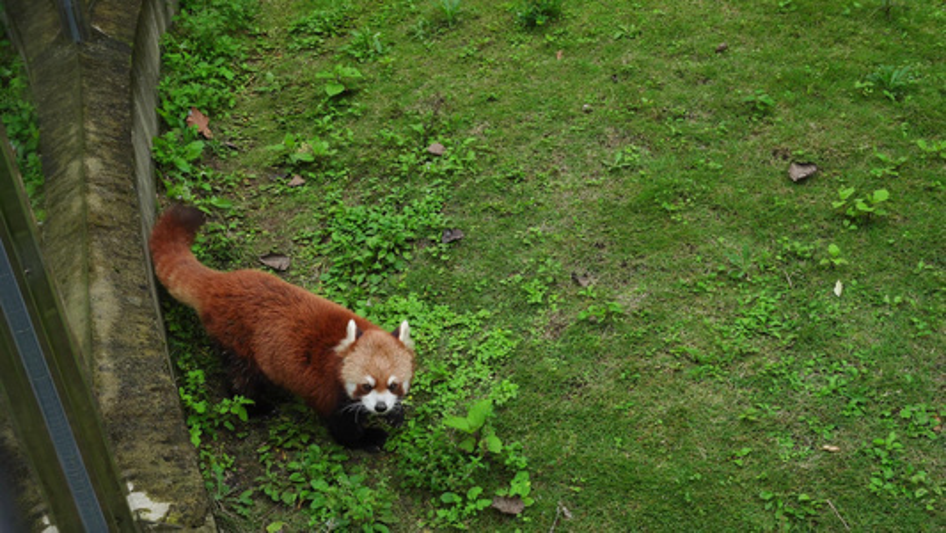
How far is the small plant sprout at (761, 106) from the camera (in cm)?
584.8
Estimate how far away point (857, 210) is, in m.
5.027
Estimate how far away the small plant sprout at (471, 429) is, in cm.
386.1
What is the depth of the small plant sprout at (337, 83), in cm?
631.2
